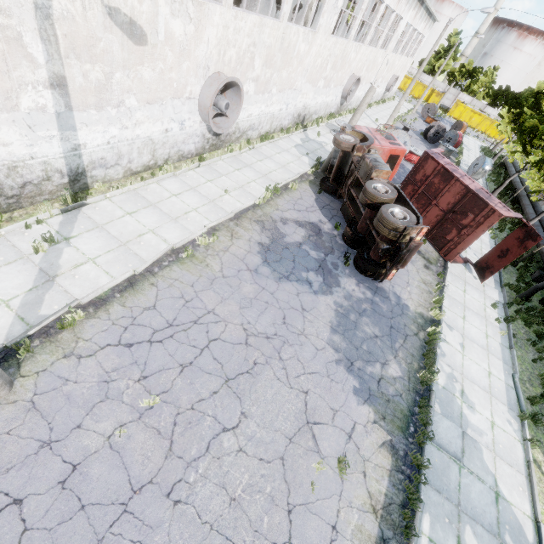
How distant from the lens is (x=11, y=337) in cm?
568

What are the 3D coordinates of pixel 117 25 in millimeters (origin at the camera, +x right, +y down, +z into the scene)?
(-4037, -6439, 7117)

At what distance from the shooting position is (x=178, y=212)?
985 cm

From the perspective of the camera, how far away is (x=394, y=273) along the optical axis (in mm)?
10844

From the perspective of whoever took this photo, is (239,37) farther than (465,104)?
No

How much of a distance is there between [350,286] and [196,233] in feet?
19.4

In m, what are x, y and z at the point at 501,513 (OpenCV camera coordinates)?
(5.52, 5.83, 6.55)

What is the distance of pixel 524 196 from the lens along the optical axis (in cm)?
2362

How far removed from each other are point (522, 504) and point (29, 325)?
495 inches

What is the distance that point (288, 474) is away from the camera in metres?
5.68

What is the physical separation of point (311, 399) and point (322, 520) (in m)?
2.28

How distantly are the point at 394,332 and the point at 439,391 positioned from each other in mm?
2085

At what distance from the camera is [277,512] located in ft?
17.1

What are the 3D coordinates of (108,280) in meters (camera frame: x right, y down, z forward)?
(-4.36, 0.22, 7.25)

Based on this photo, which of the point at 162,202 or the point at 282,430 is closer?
the point at 282,430

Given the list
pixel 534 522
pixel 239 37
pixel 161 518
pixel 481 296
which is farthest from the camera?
pixel 481 296

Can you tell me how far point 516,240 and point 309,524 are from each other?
14.2 m

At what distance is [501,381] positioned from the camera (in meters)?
9.54

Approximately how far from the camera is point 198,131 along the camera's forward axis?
39.1 ft

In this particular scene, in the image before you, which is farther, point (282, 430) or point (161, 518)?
point (282, 430)

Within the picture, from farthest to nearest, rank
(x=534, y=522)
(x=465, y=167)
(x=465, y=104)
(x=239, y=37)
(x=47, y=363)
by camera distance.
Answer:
(x=465, y=104)
(x=465, y=167)
(x=239, y=37)
(x=534, y=522)
(x=47, y=363)

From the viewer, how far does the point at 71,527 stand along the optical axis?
4281mm

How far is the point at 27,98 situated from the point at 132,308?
558cm
